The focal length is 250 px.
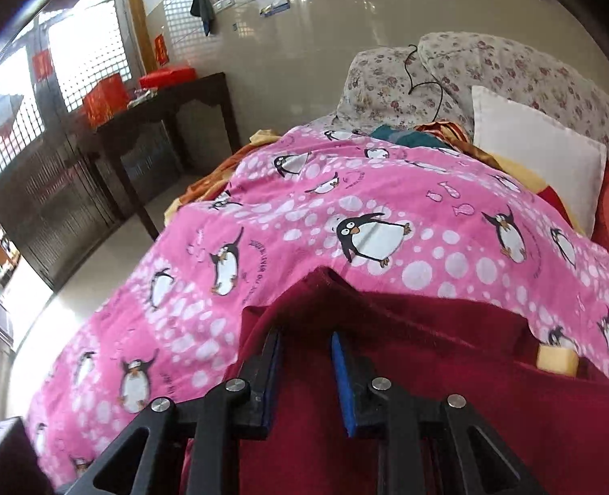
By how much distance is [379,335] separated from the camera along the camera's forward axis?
0.353 ft

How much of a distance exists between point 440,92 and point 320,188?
21.84 inches

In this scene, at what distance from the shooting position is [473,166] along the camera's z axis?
263 millimetres

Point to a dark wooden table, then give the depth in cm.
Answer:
(160, 109), 103.1 cm

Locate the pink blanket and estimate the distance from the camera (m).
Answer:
(341, 238), 0.179 m

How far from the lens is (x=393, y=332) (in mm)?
107

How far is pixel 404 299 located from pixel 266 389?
85 mm

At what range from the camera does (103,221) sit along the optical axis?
1.540 metres

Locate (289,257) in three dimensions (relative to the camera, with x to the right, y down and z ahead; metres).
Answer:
(-0.010, 0.007, 0.174)

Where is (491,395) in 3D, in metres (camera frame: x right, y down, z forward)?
(0.092, 0.068, 0.078)

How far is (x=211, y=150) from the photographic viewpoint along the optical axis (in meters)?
1.709

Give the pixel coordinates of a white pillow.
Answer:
[539, 154]

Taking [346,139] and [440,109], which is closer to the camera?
[346,139]

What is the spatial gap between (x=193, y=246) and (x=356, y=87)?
2.206ft

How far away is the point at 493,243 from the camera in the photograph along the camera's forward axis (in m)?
0.151

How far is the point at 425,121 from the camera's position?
1.750ft

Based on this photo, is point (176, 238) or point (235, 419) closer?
point (235, 419)

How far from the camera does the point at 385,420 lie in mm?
54

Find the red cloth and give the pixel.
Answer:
(422, 392)

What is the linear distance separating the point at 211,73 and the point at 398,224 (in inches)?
65.32

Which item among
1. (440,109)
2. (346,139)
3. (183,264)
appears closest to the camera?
(183,264)
